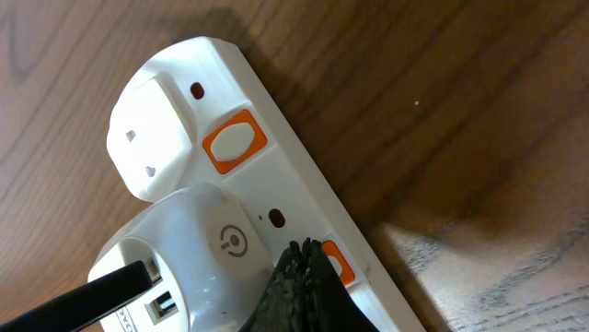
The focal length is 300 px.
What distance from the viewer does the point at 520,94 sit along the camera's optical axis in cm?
8.8

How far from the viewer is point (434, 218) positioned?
0.104 meters

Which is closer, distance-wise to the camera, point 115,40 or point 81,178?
point 115,40

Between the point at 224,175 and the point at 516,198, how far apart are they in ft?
0.318

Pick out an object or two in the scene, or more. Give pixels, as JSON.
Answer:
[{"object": "orange switch", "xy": [336, 264]}]

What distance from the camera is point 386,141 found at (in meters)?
0.108

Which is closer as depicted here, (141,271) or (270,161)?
(141,271)

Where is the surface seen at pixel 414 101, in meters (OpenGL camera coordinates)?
(0.042, 0.021, -0.102)

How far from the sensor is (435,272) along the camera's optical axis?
0.352ft

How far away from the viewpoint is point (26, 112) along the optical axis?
9.33 inches

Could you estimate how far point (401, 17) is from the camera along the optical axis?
0.327ft

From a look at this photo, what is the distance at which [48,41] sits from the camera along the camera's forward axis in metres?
0.205

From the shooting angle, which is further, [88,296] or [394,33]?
[394,33]

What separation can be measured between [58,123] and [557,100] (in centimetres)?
27.9

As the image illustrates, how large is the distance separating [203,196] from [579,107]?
109 mm

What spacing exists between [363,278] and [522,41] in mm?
87

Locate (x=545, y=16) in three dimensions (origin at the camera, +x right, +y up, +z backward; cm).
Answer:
(7.1, 4.1, -8.2)

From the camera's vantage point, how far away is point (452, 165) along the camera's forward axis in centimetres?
9.9
